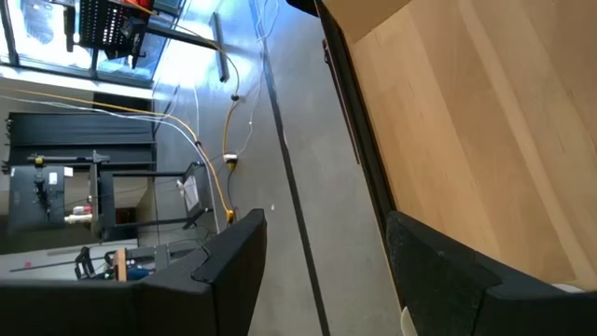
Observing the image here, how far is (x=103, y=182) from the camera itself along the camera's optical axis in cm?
270.6

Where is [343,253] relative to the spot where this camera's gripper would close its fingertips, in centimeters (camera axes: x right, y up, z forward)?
(21.5, -41.4, 148.2)

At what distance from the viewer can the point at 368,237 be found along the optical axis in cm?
145.6

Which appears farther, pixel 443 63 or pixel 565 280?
pixel 443 63

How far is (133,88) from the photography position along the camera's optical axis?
447.3 centimetres

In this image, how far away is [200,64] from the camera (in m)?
3.410

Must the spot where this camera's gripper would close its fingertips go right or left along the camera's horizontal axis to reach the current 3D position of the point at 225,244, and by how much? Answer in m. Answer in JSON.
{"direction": "left", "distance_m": 0.029}

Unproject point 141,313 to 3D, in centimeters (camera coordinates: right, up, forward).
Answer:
(-1.9, -1.7, 3.7)

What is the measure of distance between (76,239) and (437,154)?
4016 millimetres

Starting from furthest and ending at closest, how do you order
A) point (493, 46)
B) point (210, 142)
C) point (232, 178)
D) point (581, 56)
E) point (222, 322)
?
point (210, 142), point (232, 178), point (493, 46), point (581, 56), point (222, 322)

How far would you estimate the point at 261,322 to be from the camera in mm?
2265

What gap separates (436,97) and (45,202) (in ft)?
10.519

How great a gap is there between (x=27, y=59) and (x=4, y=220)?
2.245 metres

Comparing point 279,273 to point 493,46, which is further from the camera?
point 279,273

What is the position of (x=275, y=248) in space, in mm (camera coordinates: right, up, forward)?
(-179, -547, 2130)

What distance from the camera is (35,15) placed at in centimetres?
321.9

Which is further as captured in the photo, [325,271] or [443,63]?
[325,271]

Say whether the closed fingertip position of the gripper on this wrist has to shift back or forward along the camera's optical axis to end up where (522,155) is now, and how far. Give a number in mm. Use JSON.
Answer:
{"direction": "forward", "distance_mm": 165}

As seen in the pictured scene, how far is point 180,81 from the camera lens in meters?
3.926

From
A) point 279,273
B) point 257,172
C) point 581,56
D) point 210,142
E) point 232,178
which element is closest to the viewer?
point 581,56

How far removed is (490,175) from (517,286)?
0.922 feet

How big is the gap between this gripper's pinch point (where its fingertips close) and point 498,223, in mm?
256

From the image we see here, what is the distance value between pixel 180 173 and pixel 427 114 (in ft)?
10.965

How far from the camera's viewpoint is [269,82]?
225.6 centimetres

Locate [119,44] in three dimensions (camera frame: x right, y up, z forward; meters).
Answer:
(-1.321, 0.925, 2.180)

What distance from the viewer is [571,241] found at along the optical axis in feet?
0.808

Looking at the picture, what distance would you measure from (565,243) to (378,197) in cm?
18.4
